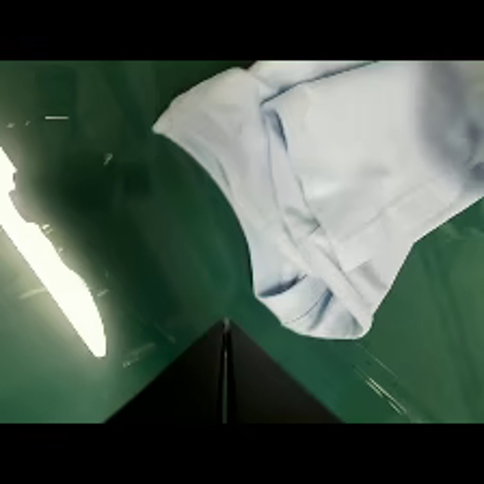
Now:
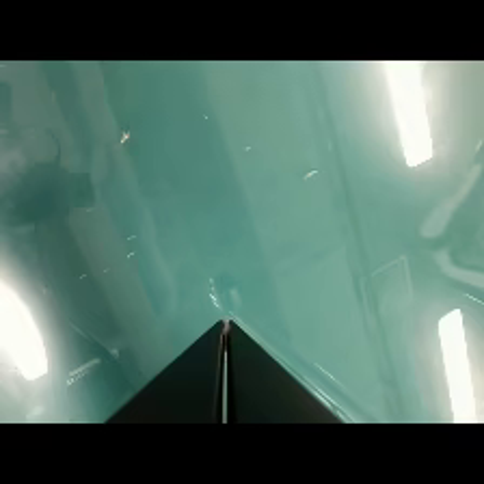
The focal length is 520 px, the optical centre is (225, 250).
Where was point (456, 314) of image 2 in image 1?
out of view
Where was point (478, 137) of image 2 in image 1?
out of view
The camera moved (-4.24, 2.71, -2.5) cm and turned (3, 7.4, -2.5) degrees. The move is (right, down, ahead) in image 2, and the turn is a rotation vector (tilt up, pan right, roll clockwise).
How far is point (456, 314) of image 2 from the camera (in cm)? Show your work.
In image 1: out of view, so can't triangulate
Depth by eye ≈ 47.7 cm
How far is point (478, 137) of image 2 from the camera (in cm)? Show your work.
In image 1: out of view, so can't triangulate
Depth by eye ≈ 43.4 cm
